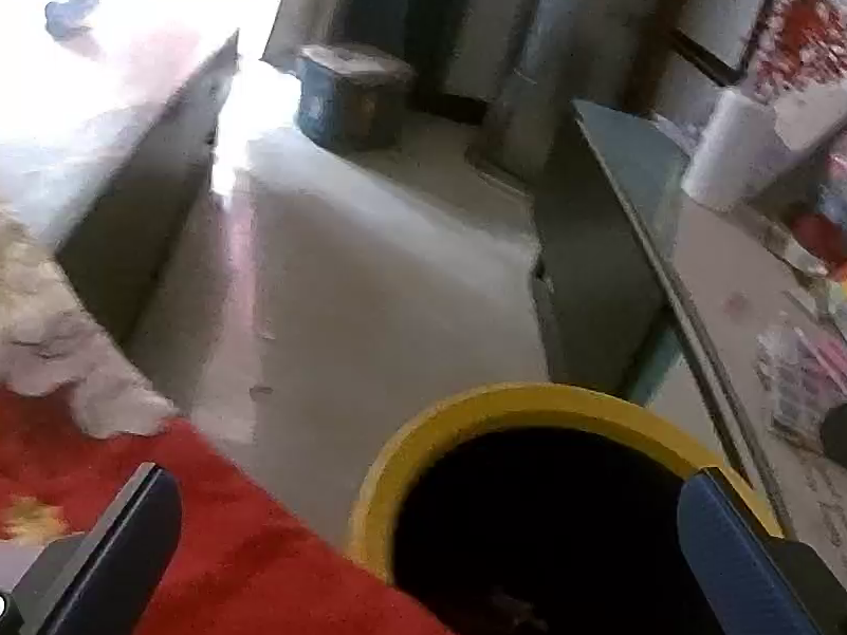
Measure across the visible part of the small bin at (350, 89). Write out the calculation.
Actual span ≈ 30.1 cm
Edge pixels: (300, 97), (406, 101)
Apparent span = √((406 - 300)² + (101 - 97)²) = 106 px
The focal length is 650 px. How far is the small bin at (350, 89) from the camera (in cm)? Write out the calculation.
Distance = focal length · actual span / apparent span = 650 · 30.1 / 106 = 184.6 cm
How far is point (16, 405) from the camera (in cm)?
23.0
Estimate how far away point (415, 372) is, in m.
1.168
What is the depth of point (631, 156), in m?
1.088
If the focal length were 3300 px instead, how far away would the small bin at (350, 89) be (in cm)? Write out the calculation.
Distance = focal length · actual span / apparent span = 3300 · 30.1 / 106 = 937.1 cm
